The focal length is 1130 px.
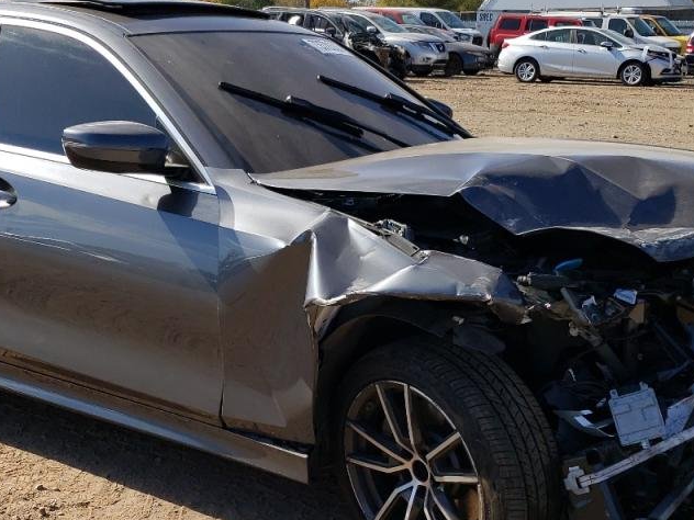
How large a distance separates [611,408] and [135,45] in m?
2.18

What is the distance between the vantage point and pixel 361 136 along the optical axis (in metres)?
4.41

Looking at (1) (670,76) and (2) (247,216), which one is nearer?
(2) (247,216)

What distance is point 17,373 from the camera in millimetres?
4283

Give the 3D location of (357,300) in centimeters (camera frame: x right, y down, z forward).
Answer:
(3, 12, 327)

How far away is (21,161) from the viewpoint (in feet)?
13.6

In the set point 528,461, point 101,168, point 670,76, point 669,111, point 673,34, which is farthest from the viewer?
point 673,34

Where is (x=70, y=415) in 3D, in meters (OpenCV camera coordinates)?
(-1.20, 0.67, 4.86)

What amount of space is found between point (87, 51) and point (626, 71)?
25.6m

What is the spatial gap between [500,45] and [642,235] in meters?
33.6

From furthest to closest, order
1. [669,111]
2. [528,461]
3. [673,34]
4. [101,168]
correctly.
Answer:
1. [673,34]
2. [669,111]
3. [101,168]
4. [528,461]

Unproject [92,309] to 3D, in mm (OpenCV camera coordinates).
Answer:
(-885, 174, 3910)

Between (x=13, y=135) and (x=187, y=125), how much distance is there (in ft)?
2.62

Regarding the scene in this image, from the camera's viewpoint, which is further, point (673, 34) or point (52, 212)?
point (673, 34)

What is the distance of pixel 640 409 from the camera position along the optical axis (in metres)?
3.11

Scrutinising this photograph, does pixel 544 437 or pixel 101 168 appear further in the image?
pixel 101 168

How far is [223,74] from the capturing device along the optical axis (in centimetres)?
424

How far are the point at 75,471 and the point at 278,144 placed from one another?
4.94 ft

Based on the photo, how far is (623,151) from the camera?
3946 millimetres

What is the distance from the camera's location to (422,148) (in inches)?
165

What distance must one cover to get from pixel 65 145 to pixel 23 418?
1.63 m

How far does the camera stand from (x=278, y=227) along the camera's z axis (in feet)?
11.5

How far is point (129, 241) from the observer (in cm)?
379
